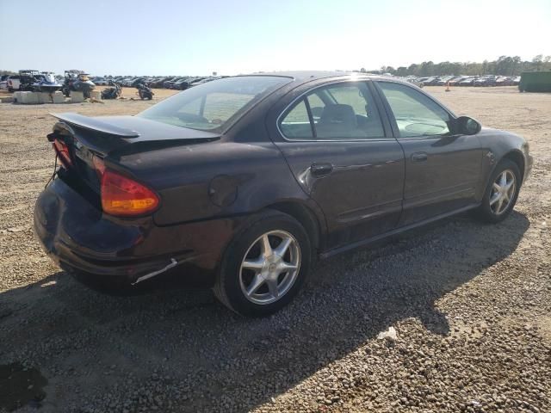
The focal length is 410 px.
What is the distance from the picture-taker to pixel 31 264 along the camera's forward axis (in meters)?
3.56

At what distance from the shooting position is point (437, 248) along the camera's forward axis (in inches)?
160

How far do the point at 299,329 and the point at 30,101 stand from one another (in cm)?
2512

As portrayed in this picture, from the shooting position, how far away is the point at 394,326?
2.80 metres

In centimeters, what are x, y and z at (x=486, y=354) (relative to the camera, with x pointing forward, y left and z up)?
(255, -131, -91)

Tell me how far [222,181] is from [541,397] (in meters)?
2.12

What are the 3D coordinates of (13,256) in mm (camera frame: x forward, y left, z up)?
(3697, 2351, -452)

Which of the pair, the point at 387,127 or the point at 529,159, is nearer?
the point at 387,127

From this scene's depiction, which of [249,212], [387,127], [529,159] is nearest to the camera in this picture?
[249,212]

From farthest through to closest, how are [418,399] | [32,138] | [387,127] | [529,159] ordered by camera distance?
[32,138], [529,159], [387,127], [418,399]

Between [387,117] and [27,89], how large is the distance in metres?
33.5

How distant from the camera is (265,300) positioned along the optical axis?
2871 millimetres

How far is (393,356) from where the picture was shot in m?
2.51

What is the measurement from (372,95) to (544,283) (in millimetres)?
2117

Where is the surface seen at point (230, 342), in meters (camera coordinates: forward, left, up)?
(2.63, 0.29, -0.86)

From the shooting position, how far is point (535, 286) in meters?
3.35

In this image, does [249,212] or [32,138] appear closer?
[249,212]

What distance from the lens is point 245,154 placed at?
2.61 m

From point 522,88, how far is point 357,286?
5150cm

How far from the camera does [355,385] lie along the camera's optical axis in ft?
7.50

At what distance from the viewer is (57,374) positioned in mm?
2314

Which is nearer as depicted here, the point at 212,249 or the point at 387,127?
the point at 212,249

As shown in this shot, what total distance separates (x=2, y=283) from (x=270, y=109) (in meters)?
2.52
